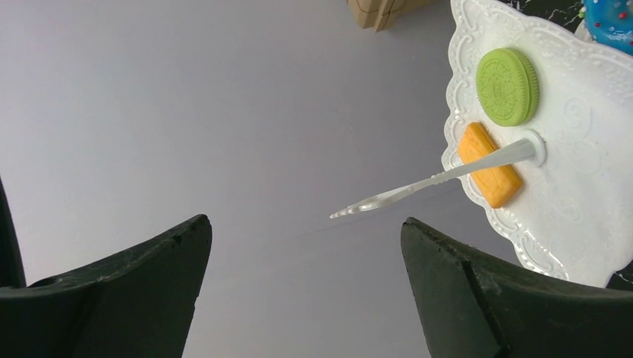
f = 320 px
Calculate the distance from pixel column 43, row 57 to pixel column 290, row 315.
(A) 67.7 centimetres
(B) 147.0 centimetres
(A) 67.7 centimetres
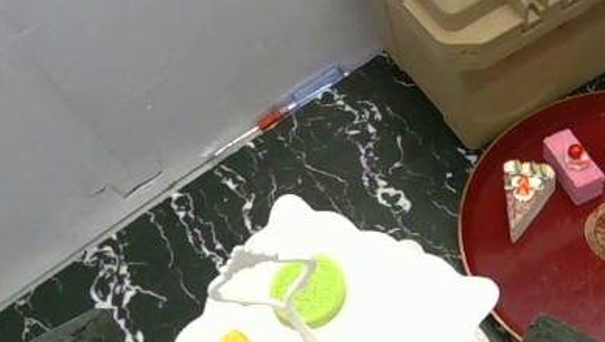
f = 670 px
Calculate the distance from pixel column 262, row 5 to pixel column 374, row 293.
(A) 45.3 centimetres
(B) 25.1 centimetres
(A) 45.3 centimetres
